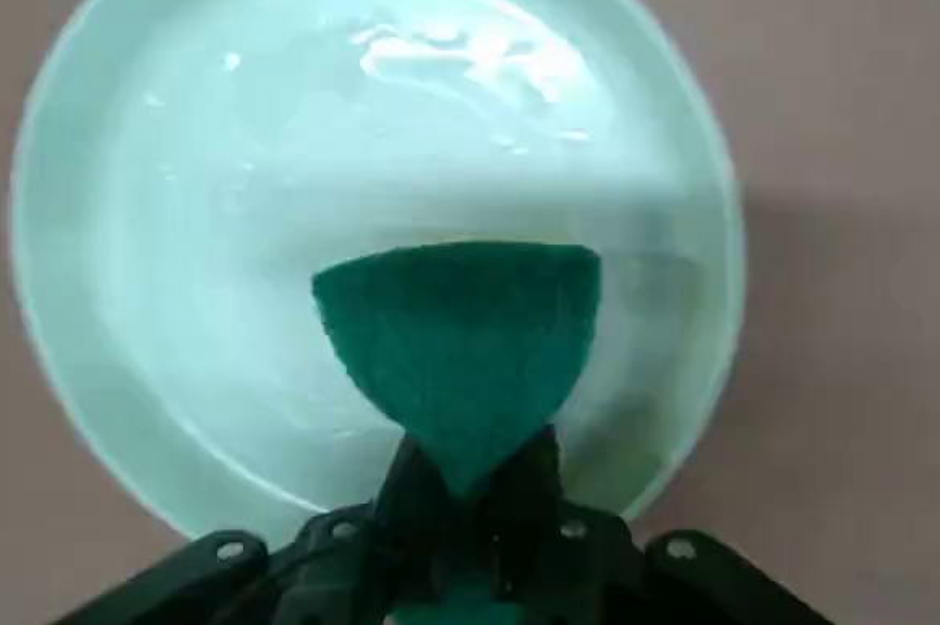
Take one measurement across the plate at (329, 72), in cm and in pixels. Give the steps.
True size ≈ 18.0 cm
Edges: (14, 235), (733, 175)
Size in pixels = √((733 − 14)² + (235 − 175)²) = 721 px
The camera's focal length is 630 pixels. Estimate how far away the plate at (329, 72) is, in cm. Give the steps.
Distance = focal length × true size / size in pixels = 630 × 18.0 / 721 = 15.7 cm
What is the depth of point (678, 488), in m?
0.180
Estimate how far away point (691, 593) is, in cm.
8.9
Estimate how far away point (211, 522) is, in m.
0.177
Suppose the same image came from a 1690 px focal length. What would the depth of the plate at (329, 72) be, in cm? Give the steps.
Distance = focal length × true size / size in pixels = 1690 × 18.0 / 721 = 42.2 cm
